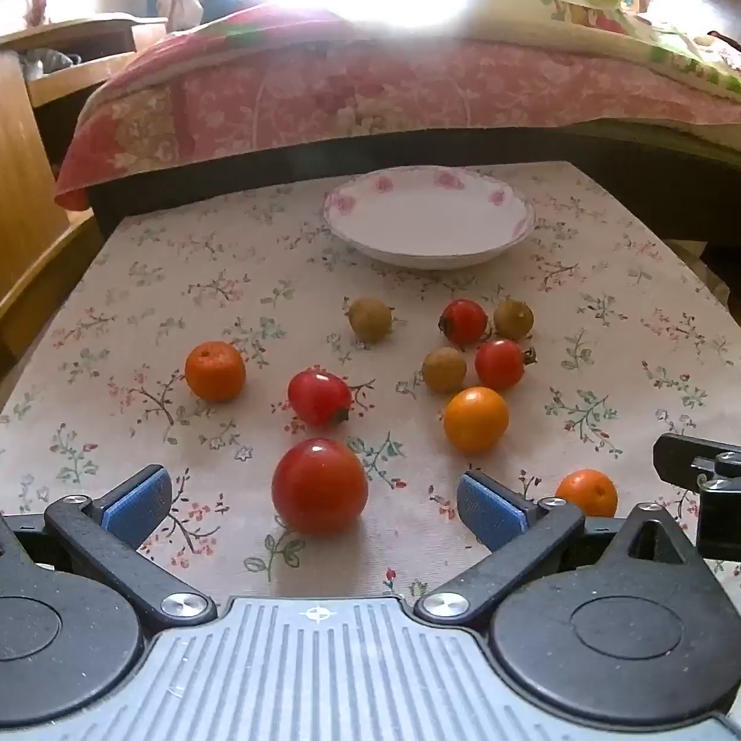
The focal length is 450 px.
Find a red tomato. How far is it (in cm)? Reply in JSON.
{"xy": [319, 483], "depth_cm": 17.5}
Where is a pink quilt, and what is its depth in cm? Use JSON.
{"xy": [264, 78], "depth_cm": 41.7}
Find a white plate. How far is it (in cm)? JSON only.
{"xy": [422, 217], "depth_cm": 38.4}
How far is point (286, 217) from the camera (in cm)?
43.0
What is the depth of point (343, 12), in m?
0.37
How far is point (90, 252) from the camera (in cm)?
98.5
